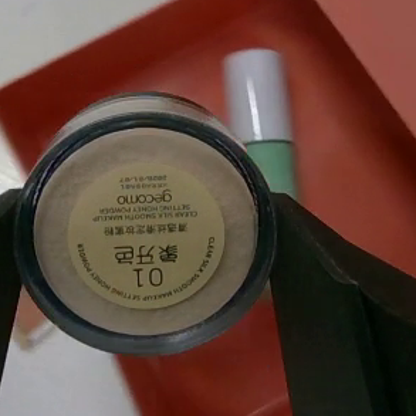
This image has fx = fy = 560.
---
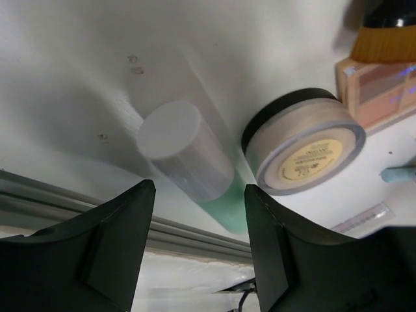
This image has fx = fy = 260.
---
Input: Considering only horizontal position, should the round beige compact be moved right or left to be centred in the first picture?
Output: right
